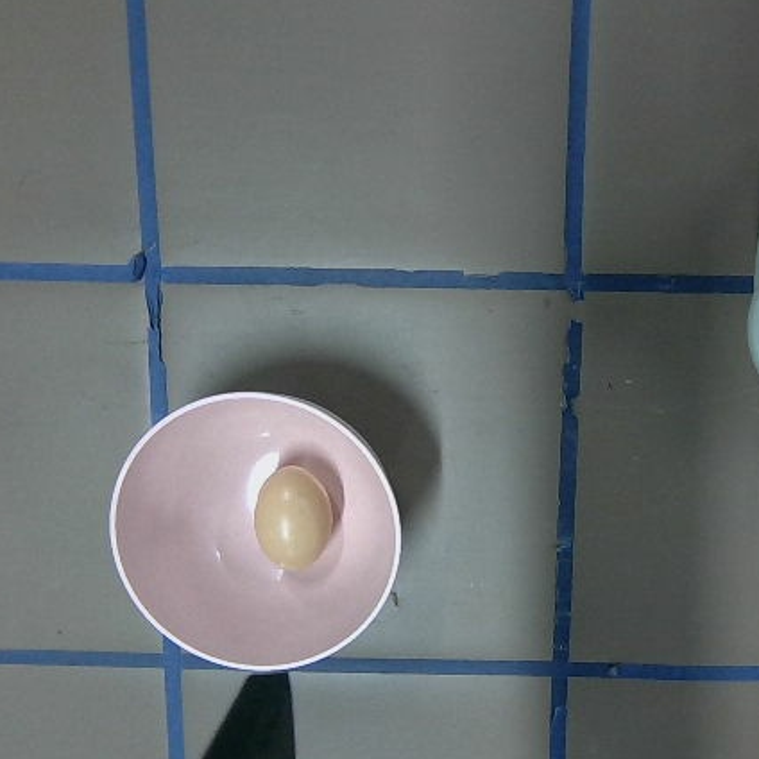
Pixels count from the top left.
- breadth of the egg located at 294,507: 4.2 cm
